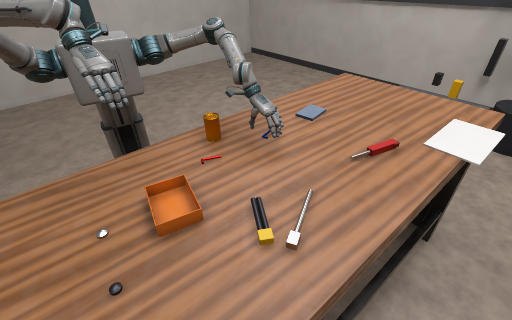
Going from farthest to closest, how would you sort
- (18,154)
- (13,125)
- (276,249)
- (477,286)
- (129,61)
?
(13,125) → (18,154) → (477,286) → (129,61) → (276,249)

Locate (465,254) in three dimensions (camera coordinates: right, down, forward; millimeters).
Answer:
(1237, 558, 1582)

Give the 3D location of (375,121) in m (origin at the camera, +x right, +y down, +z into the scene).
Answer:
(0.523, -0.168, 1.172)

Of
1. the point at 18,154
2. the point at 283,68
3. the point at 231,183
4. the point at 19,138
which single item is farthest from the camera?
the point at 283,68

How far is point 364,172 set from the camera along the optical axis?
883mm

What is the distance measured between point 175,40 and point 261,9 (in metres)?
4.522

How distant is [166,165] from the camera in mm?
947

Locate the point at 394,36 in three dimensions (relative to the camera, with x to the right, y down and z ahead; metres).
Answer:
(1.776, -1.584, 3.435)

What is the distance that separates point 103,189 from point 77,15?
1.606 ft

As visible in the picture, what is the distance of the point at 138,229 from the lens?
712mm

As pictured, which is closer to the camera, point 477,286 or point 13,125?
point 477,286

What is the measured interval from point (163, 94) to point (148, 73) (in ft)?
3.338

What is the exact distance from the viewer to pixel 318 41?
432.8cm

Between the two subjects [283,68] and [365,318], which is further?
[283,68]

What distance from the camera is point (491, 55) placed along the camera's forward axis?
279.4 cm

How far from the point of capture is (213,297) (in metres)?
0.557

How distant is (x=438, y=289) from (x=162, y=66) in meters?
4.728

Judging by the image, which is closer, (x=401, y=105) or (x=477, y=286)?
(x=401, y=105)

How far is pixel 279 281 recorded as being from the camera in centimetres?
58.2

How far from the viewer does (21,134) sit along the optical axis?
2961 mm

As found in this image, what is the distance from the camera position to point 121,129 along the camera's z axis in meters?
1.402

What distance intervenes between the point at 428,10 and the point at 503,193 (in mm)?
2230

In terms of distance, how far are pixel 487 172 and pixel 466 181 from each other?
0.261 metres
